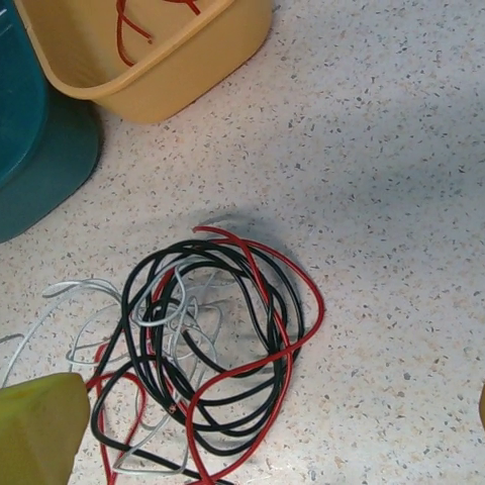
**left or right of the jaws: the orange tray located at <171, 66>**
left

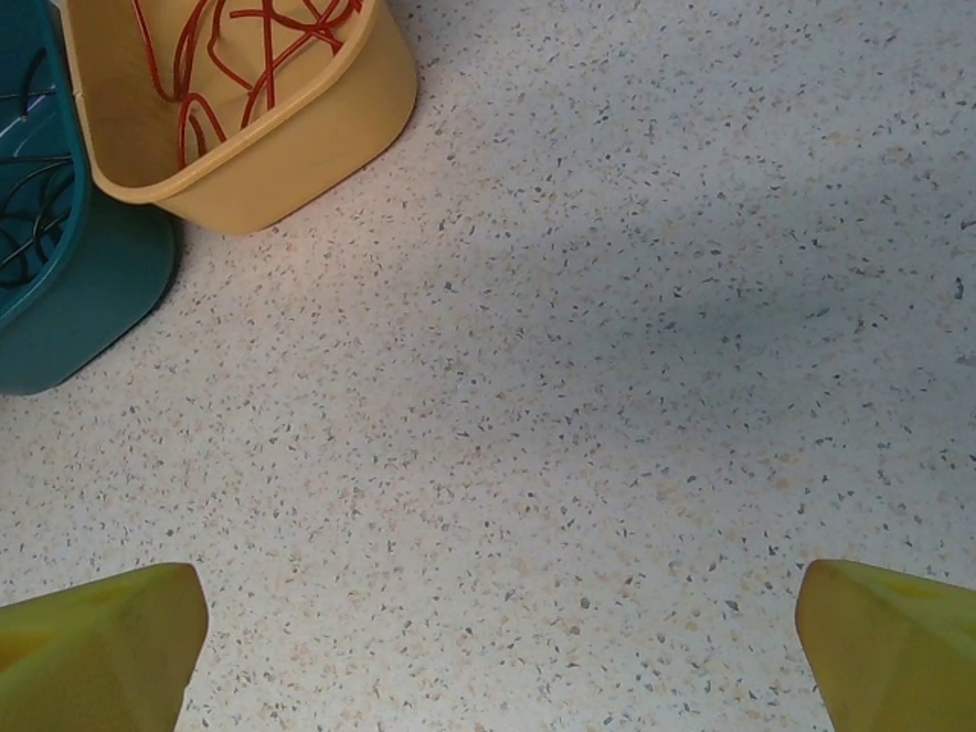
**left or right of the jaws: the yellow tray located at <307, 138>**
left

